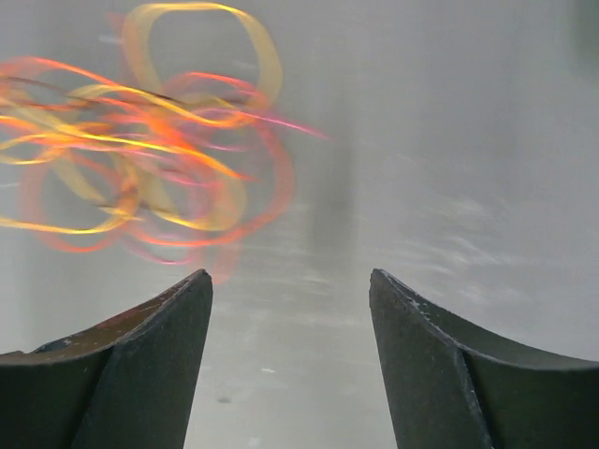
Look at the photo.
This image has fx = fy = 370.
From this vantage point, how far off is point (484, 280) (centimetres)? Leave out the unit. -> 25.9
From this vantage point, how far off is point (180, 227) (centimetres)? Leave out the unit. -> 29.7
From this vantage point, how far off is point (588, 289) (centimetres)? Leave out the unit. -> 24.7
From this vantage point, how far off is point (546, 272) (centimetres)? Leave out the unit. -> 25.1
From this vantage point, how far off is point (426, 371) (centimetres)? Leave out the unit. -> 8.5
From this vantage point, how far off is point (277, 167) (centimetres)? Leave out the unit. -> 27.7
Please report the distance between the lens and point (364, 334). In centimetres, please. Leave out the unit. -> 27.9
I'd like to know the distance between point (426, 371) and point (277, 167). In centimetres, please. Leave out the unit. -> 21.3
